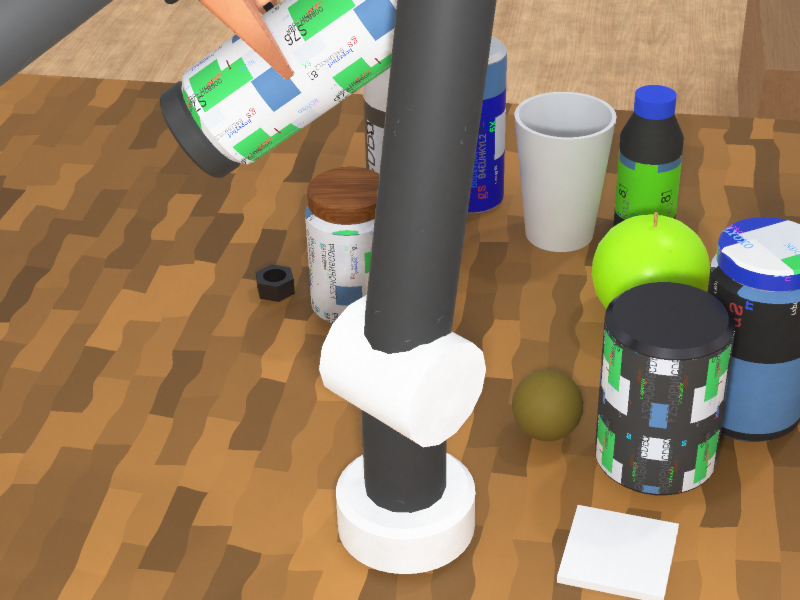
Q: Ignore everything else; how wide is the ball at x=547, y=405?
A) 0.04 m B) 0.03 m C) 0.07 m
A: A
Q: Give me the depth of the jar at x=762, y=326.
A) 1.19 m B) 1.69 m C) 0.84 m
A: C
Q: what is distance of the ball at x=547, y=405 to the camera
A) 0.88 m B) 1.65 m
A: A
